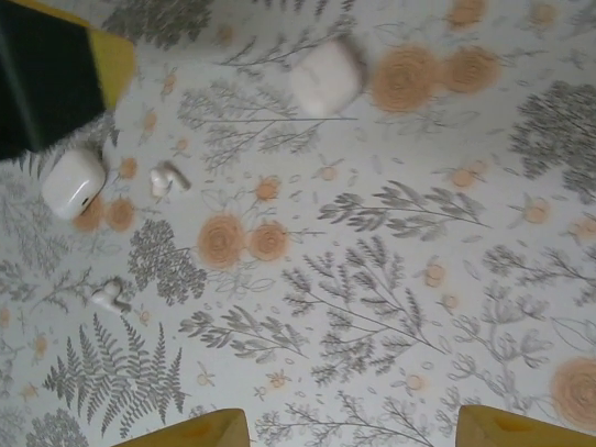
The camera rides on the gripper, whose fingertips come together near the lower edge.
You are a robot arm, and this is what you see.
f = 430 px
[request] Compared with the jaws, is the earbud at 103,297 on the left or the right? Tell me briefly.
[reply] Pretty sure it's left.
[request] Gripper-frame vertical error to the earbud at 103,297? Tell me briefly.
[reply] It's 100mm down in the gripper's frame.
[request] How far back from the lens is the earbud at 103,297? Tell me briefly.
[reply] Around 346mm.
